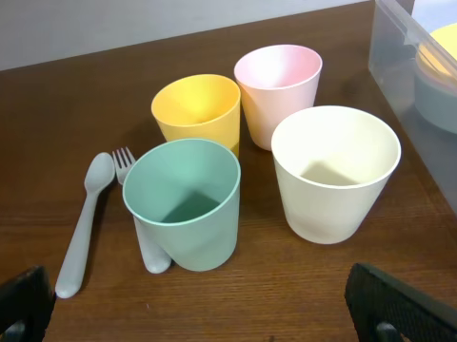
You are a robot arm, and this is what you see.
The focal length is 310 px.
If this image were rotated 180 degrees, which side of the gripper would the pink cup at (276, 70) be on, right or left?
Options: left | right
left
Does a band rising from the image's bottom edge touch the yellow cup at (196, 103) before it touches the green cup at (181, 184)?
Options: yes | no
no
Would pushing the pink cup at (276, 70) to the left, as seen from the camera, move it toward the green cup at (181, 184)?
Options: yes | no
yes
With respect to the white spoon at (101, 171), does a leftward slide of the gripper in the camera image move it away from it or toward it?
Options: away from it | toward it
toward it
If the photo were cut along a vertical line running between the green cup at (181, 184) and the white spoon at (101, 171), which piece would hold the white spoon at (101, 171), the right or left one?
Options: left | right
left
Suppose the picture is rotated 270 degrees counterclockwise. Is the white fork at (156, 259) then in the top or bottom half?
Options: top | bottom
top
